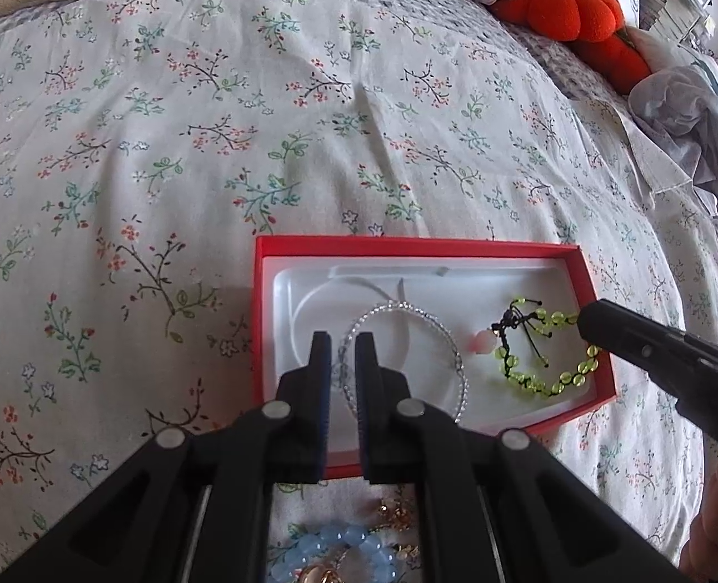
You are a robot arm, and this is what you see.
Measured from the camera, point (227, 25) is 22.5 cm away.
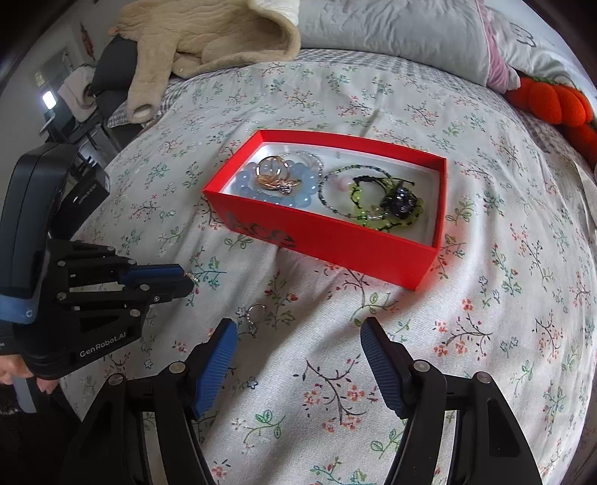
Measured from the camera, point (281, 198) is 16.9 cm away.
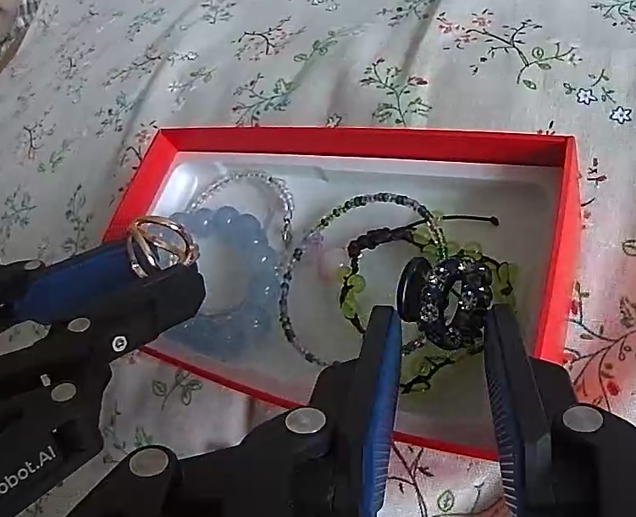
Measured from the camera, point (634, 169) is 17.7 cm away.
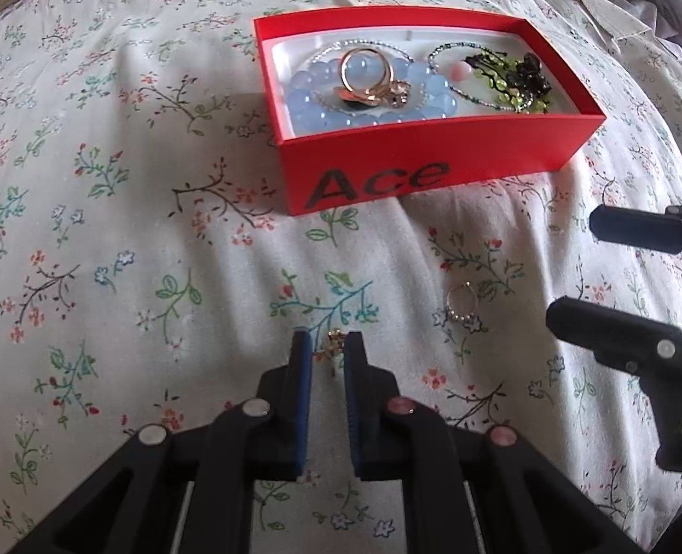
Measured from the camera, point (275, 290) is 14.3 cm away.
